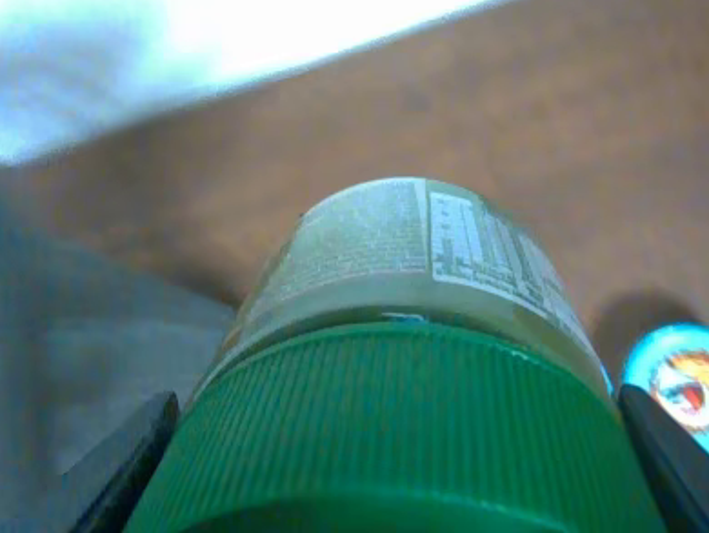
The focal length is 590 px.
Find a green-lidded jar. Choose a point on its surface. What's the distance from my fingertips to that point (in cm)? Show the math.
Where the fingertips would meet: pixel (389, 420), depth: about 9.5 cm
Green-lidded jar: pixel (389, 424), depth: about 5.8 cm
Ahead = object depth - fingertip depth = 5.8 - 9.5 = -3.7 cm
Right of the fingertips: about 0.0 cm
Down from the fingertips: about -1.3 cm
Total distance = sqrt(ahead^2 + right^2 + down^2) = sqrt((-3.7)^2 + 0.0^2 + (-1.3)^2) = 3.9 cm
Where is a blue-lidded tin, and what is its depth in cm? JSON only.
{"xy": [689, 366], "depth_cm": 34.4}
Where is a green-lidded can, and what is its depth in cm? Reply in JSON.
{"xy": [406, 250], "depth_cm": 8.9}
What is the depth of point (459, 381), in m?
0.06
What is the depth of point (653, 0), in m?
0.43
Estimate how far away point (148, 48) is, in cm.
43.1
